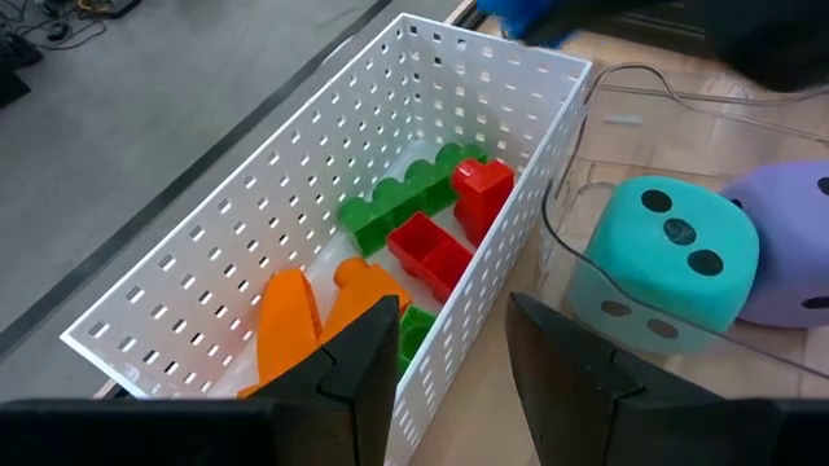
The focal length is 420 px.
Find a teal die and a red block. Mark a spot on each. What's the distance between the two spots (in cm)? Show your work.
Teal die: at (675, 245), depth ≈ 22.6 cm
Red block: at (430, 253), depth ≈ 28.3 cm
Difference across the image ≈ 13.2 cm
Depth difference = 28.3 - 22.6 = 5.7 cm
Total distance = √(difference across the image² + depth difference²) = √(13.2² + 5.7²) = 14.4 cm
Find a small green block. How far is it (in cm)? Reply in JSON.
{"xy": [372, 218], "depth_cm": 30.9}
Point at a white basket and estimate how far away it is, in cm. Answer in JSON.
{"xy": [442, 84], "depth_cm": 33.1}
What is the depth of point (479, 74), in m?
0.305
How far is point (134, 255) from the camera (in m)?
1.400
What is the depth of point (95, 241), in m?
1.446
